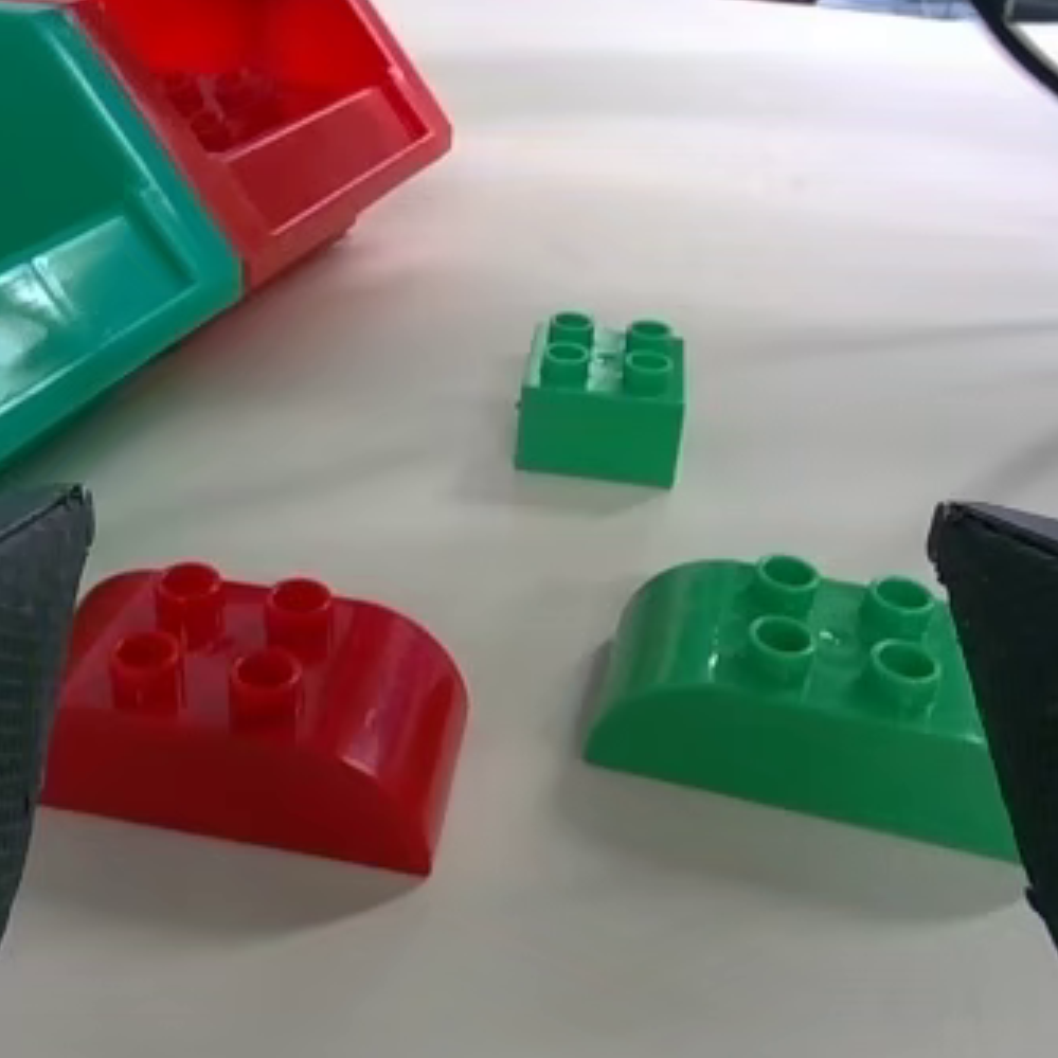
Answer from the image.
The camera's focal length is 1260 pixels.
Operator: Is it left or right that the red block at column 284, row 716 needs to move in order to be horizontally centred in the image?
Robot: right
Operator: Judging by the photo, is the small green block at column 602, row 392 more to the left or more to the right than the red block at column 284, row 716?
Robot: right
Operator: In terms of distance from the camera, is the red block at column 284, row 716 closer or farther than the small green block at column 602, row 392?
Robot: closer
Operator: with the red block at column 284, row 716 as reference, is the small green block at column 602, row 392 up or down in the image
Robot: up
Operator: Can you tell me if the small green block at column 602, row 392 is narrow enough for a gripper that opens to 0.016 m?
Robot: no
